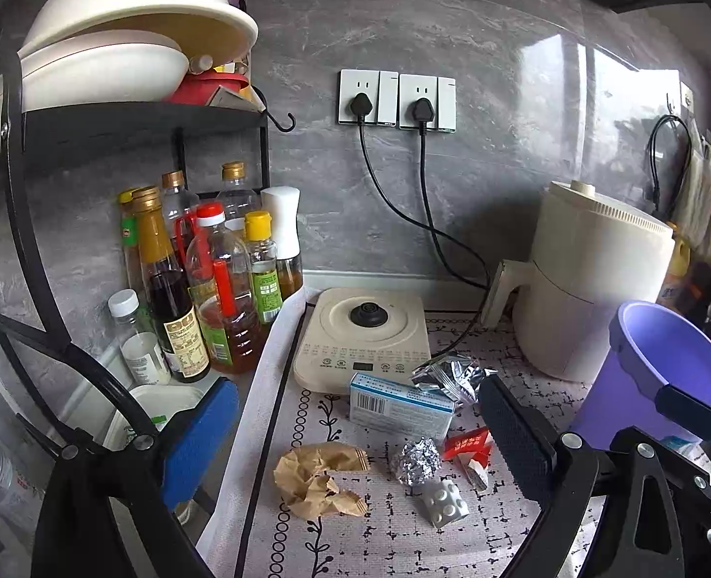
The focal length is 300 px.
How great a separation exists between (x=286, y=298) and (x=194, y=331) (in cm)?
16.0

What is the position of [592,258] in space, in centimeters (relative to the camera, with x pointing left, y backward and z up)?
(-27.8, -27.5, 3.8)

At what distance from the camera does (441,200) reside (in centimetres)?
46.4

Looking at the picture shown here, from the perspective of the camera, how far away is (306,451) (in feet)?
0.804

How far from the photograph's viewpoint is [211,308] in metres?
0.329

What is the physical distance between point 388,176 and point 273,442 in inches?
15.80

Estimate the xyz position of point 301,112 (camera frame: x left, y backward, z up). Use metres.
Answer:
(0.082, -0.404, 0.271)

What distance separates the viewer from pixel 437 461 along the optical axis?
24.5cm

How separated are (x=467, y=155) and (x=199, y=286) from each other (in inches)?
16.87

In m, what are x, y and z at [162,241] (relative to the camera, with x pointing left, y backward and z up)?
(0.210, -0.280, 0.052)

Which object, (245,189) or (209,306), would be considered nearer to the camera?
(209,306)

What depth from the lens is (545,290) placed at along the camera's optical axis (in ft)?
1.149

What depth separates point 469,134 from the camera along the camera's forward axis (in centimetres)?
40.8

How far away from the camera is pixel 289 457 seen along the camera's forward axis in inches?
9.65

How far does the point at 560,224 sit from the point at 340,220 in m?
0.335

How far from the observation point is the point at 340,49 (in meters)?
0.352

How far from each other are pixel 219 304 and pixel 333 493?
23.8 centimetres

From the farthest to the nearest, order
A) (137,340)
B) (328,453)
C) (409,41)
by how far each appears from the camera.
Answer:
(409,41), (137,340), (328,453)

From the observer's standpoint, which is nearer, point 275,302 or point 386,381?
point 386,381

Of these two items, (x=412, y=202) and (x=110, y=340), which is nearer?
(x=110, y=340)

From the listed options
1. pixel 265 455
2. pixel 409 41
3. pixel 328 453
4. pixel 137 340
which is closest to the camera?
pixel 328 453

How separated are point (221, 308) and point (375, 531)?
0.940 feet

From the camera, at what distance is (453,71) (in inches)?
14.16
